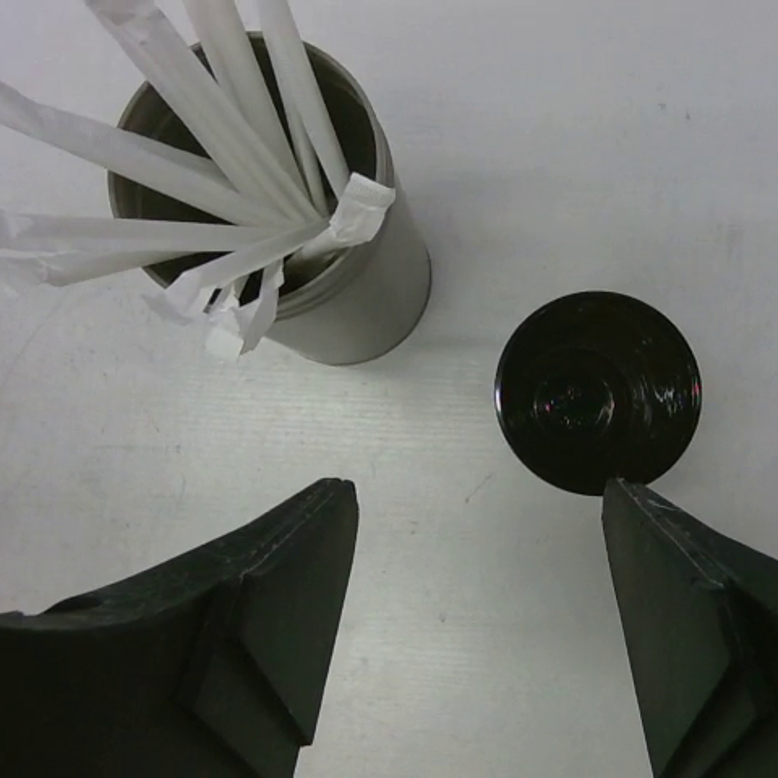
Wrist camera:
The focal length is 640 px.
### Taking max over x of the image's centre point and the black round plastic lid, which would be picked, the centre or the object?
the object

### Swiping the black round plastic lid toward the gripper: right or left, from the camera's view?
left

